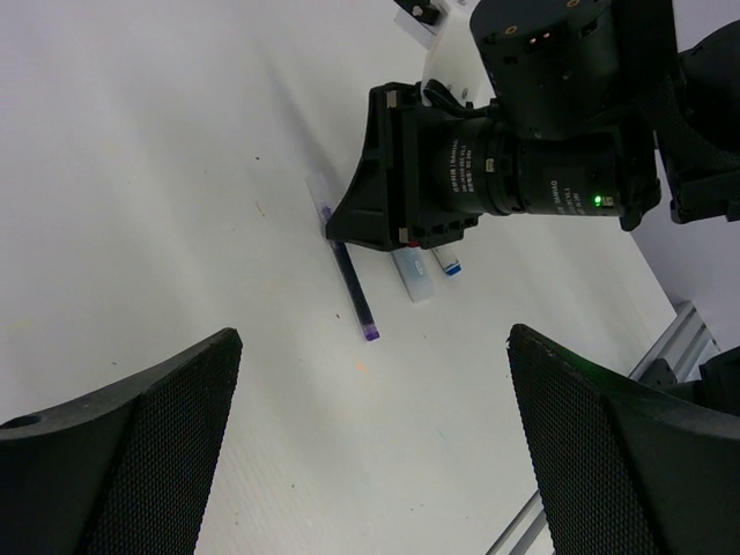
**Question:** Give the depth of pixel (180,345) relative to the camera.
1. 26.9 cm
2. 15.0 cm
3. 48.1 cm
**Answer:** 1.

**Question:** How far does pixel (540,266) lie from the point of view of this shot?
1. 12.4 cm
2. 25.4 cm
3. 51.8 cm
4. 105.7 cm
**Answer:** 3.

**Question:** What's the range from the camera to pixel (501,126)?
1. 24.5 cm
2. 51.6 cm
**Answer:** 1.

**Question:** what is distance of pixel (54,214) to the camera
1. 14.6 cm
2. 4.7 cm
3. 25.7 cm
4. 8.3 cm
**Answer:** 3.

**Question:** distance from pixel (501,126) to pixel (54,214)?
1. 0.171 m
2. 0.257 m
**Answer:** 2.

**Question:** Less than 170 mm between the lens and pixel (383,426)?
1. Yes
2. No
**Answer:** 2.

